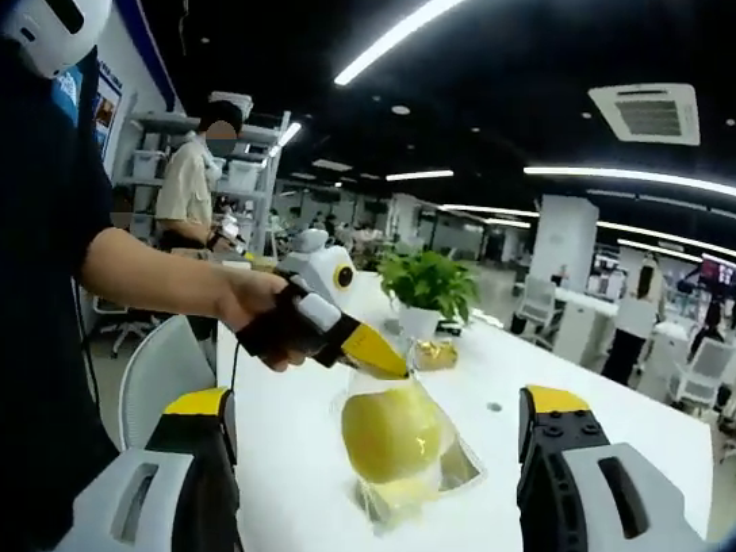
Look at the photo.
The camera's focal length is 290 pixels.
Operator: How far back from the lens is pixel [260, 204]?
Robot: 2.39 m.
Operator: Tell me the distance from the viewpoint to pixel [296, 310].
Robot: 0.24 m.
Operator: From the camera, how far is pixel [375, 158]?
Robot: 5.24 m.
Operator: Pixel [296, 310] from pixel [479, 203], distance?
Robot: 6.04 m.
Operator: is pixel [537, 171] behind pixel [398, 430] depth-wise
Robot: Yes.
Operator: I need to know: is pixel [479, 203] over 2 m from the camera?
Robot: Yes.
